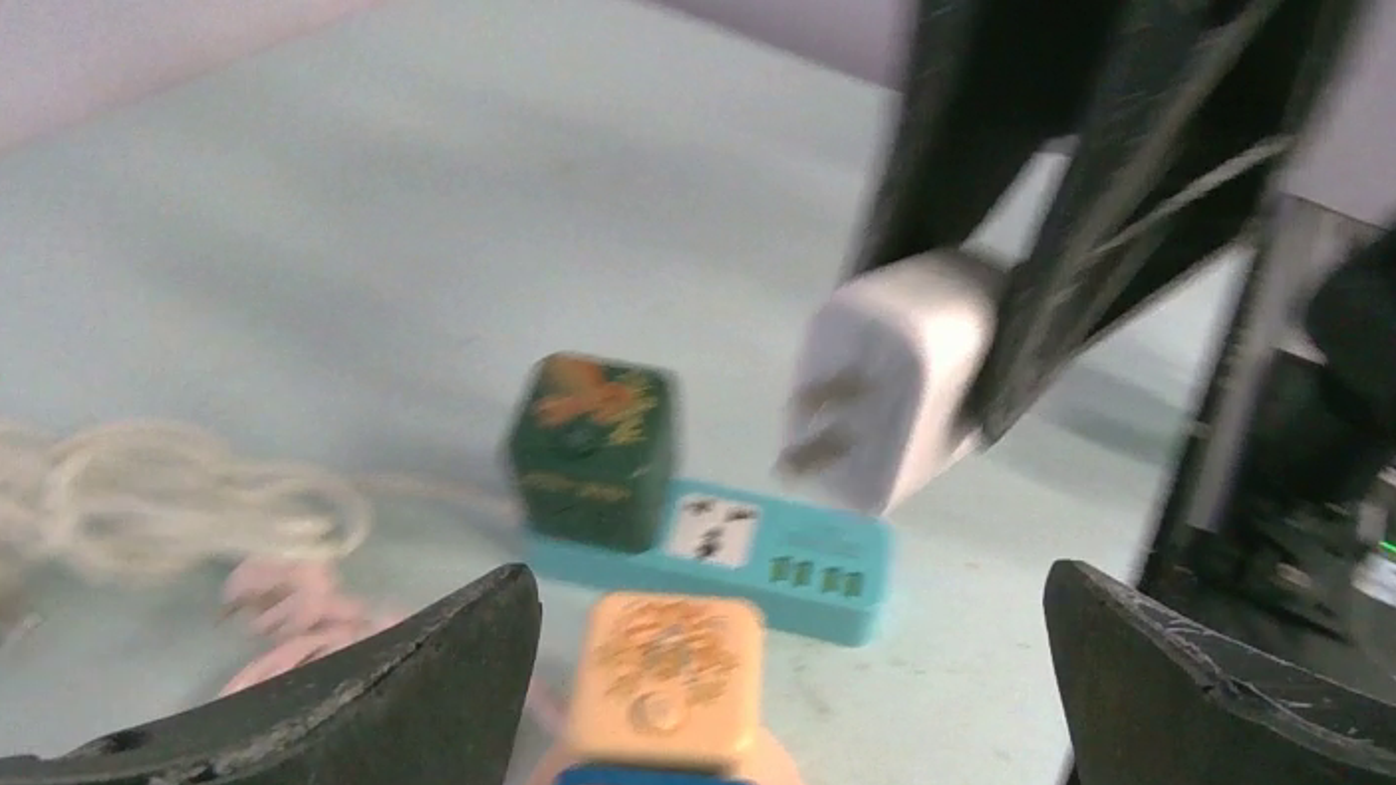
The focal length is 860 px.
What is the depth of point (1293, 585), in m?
0.411
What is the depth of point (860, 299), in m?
0.142
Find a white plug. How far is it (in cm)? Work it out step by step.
Position in the image: (878, 432)
Opposite edges: (868, 513), (912, 259)
Size in pixels = √((912 − 868)² + (513 − 259)²) = 258 px
Actual size ≈ 4.6 cm
Depth = focal length × actual size / size in pixels = 860 × 4.6 / 258 = 15.3 cm
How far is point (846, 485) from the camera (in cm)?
15.4
